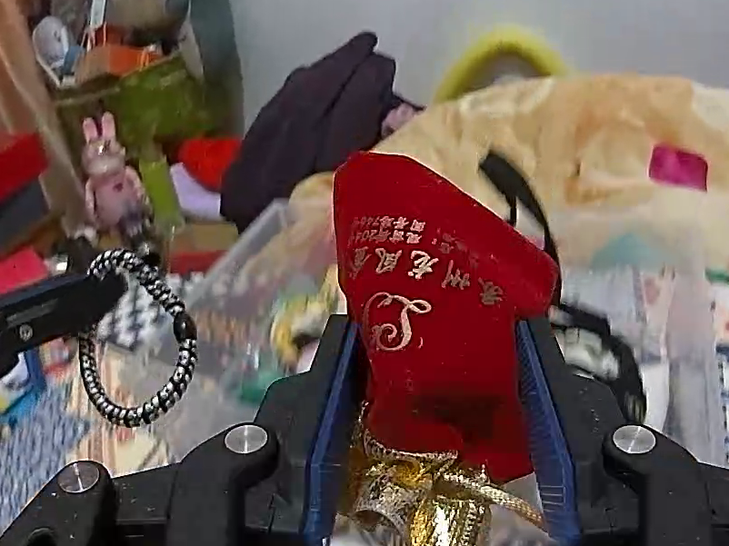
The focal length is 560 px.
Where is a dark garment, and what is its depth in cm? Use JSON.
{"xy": [330, 110], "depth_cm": 96.7}
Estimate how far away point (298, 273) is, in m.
0.373
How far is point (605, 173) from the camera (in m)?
0.726
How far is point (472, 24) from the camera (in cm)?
158.5
